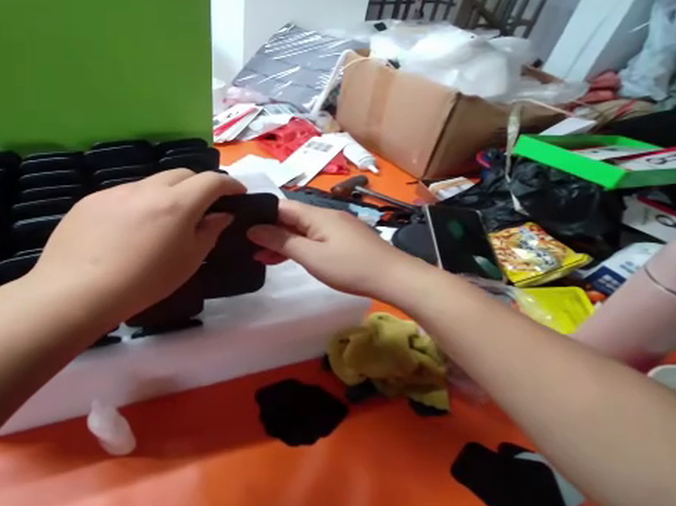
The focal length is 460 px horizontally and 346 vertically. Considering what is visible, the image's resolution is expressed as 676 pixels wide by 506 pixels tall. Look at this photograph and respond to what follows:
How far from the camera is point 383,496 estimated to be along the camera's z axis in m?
0.413

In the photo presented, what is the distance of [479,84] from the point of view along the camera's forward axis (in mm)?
740

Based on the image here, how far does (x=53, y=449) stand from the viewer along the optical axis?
1.267 ft

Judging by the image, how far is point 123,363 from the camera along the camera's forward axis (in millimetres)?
353

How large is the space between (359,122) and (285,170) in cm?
21.9

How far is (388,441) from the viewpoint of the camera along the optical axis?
451 millimetres

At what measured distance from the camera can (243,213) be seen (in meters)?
0.297

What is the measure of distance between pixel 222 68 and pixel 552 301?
1033 millimetres

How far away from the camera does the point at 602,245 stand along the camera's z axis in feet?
2.323

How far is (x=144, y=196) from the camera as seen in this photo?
21.7cm

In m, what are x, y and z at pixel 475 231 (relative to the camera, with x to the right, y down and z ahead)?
(0.213, -0.049, 0.787)

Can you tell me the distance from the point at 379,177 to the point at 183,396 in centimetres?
58.1

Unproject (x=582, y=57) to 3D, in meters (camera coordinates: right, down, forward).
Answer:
(0.969, -1.054, 1.944)

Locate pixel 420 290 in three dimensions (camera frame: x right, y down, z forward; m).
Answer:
(0.048, 0.029, 0.303)

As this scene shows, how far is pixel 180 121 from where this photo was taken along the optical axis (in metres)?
0.454

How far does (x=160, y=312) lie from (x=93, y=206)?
15.1 centimetres
